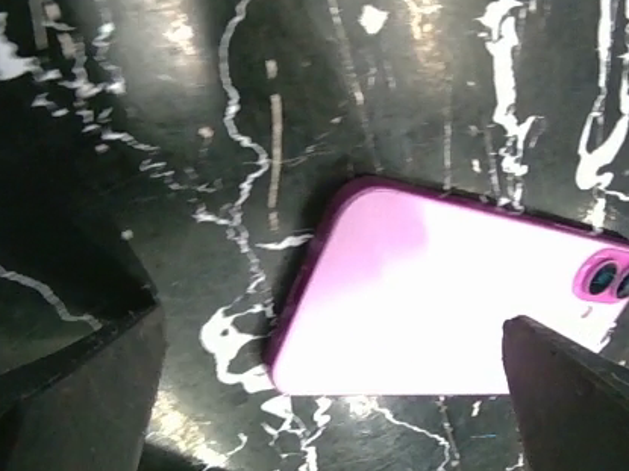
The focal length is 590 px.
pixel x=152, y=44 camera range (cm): 12.0
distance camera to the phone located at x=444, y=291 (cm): 18.2
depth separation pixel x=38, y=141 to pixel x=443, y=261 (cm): 5.4
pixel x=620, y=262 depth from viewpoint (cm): 21.1
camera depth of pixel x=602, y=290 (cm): 21.2
